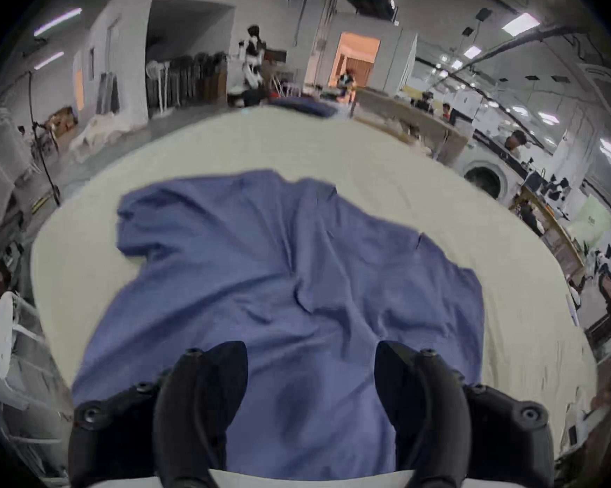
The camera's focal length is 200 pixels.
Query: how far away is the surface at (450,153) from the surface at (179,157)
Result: The distance is about 169.4 cm.
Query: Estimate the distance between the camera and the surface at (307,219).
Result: Depth: 24.6 cm.
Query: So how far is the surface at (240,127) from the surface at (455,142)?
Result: Somewhere around 153.6 cm.
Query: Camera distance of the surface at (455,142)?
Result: Depth: 110.8 cm.
